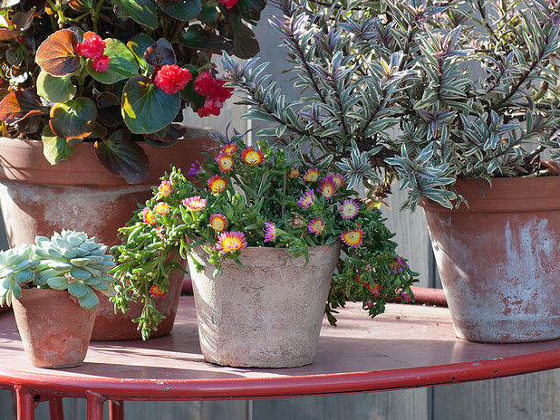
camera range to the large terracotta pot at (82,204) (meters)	1.313
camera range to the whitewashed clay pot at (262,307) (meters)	1.165
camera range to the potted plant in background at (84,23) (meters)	1.351
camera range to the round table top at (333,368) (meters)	1.177
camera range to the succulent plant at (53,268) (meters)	1.162
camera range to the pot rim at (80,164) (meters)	1.301
